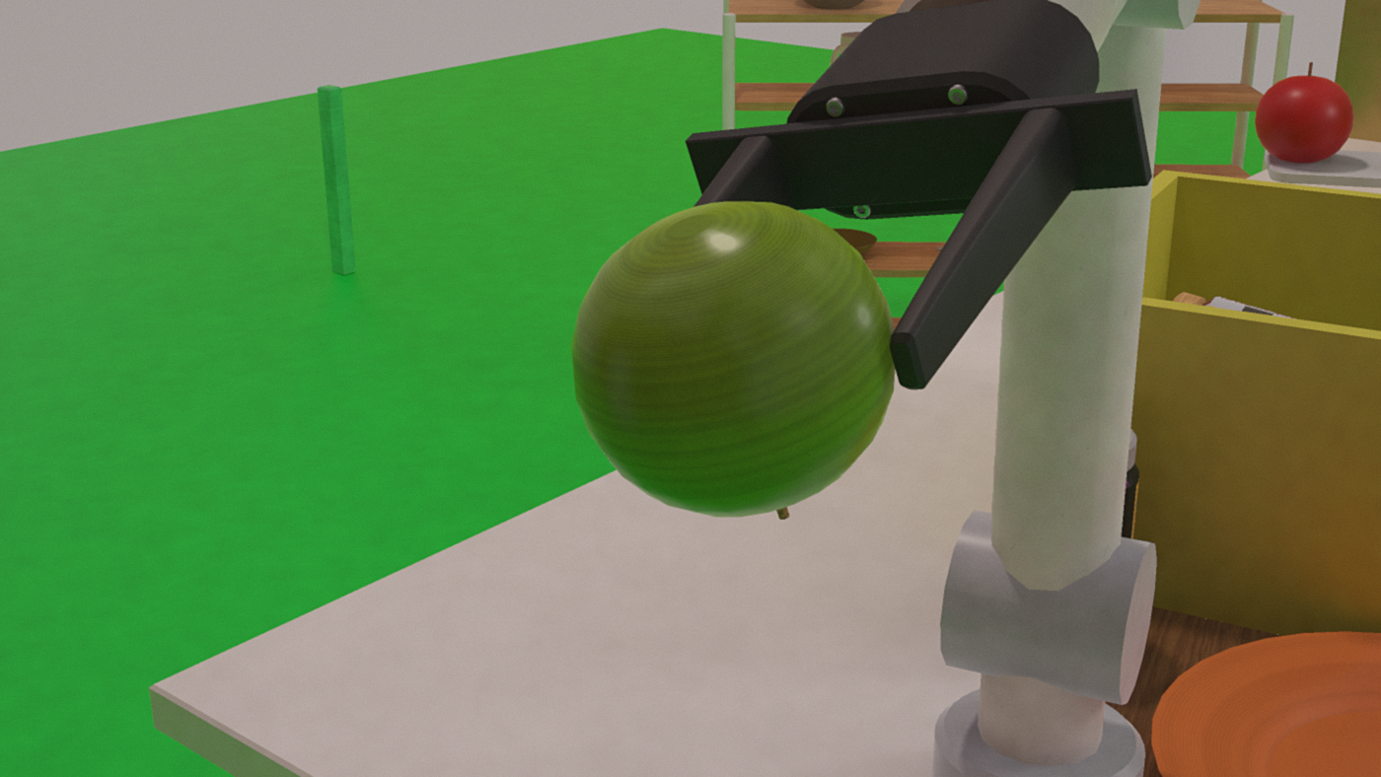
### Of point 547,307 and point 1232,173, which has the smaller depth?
point 1232,173

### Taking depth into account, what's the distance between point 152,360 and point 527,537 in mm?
roughly 2416 millimetres

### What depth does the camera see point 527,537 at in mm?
roughly 1001 millimetres

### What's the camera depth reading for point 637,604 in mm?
roughly 922 millimetres

